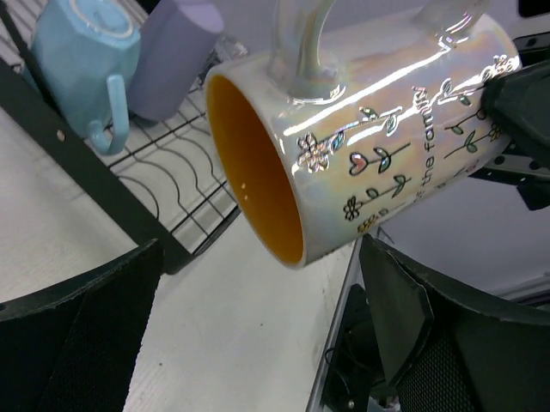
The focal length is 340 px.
viewer distance to the pearly white mug near <386, 146> ... 4 in.
camera depth of the lavender cup near <177, 51> ... 13 in.
the light blue mug near <86, 51> distance from viewpoint ... 10 in.
far object the point at <462, 287> vs the point at <36, 153> ... The point at <36, 153>.
depth at the point at <406, 93> ... 4 in.
sensor-to-point at <194, 240> distance ... 15 in.
